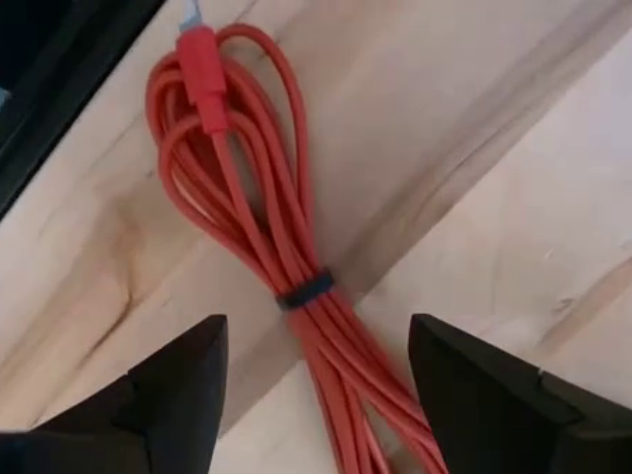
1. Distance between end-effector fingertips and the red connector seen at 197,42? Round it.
The separation between the fingertips and the red connector seen at 197,42 measures 3 inches.
